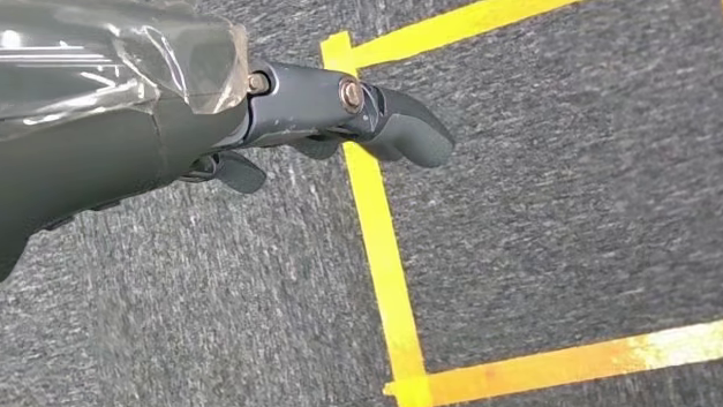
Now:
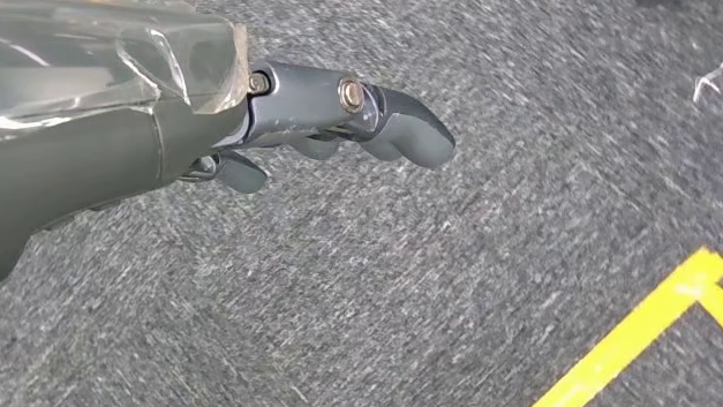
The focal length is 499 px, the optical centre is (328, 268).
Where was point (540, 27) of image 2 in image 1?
out of view
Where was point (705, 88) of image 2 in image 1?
out of view
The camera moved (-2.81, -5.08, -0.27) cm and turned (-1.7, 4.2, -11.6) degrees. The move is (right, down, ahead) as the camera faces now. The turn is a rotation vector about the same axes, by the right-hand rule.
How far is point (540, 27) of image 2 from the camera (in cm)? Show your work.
Same point in image 1: out of view, so can't triangulate
Depth ≈ 45.5 cm
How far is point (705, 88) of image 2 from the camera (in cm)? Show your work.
Same point in image 1: out of view, so can't triangulate
Depth ≈ 43.4 cm
